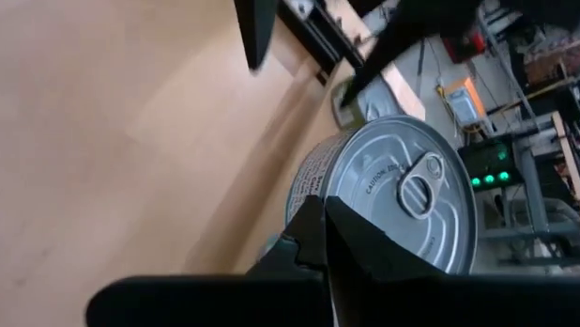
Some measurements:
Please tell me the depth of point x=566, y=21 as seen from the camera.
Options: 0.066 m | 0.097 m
0.097 m
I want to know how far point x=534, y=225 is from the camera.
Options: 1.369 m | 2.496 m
2.496 m
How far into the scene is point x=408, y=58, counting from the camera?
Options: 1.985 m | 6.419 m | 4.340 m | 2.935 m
2.935 m
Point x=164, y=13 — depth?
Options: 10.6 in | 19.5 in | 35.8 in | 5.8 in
10.6 in
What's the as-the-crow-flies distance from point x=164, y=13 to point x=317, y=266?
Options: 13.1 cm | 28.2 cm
28.2 cm
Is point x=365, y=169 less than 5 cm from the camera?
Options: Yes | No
No
